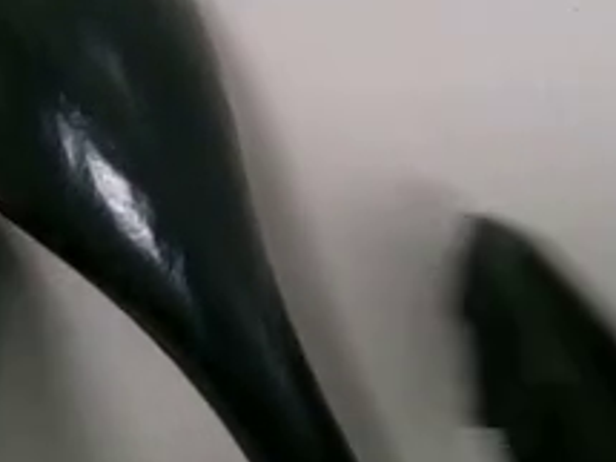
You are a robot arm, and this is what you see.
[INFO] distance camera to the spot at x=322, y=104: 0.139 m
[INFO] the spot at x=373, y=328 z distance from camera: 0.135 m
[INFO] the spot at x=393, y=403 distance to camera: 0.133 m
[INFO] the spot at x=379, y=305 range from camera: 0.135 m
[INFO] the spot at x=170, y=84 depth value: 0.111 m
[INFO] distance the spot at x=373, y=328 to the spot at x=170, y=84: 0.047 m
